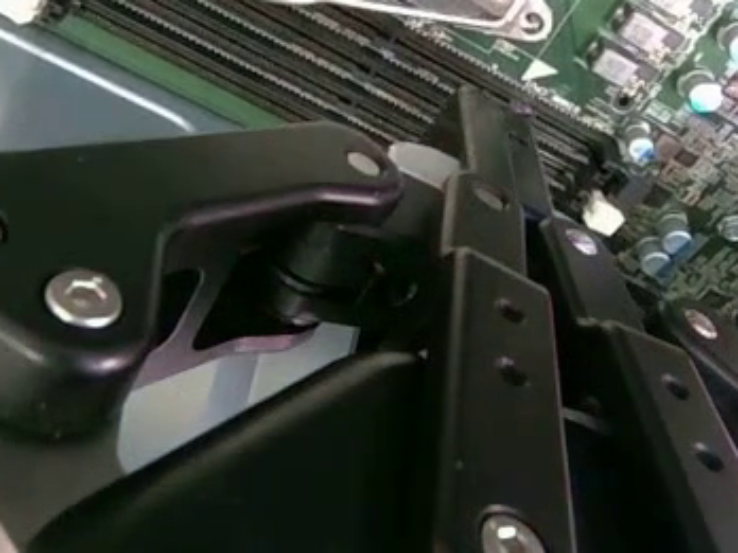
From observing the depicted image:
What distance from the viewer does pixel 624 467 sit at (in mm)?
86

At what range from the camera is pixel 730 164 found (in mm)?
215

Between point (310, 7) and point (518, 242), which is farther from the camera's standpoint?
point (310, 7)

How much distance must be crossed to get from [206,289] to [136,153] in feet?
0.058

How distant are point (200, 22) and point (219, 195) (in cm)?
12.1

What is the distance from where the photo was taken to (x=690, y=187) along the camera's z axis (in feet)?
0.725

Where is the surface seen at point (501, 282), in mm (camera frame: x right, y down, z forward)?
(15, 1, 96)

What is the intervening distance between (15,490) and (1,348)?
0.037 feet

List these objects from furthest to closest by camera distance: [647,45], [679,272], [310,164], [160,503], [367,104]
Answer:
[679,272] > [367,104] > [647,45] > [310,164] > [160,503]

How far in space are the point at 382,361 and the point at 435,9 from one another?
5.10 inches

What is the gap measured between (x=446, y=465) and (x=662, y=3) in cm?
14.9

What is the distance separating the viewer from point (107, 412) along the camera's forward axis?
7.6 centimetres

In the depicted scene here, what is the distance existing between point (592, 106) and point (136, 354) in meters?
0.163

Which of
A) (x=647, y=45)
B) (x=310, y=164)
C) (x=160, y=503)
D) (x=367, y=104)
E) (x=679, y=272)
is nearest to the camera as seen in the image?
(x=160, y=503)

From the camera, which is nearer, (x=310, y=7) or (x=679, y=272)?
(x=310, y=7)

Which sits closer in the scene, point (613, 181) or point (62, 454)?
point (62, 454)

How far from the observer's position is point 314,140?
11.0cm

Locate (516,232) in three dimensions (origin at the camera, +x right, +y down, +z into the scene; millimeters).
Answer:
(20, -6, 113)

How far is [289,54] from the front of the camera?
203 mm

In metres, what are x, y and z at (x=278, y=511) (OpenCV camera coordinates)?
(-0.007, 0.018, 0.068)

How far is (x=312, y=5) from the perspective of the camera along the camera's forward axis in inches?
7.69

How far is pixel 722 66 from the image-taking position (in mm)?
197

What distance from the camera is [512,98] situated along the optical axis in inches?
7.94
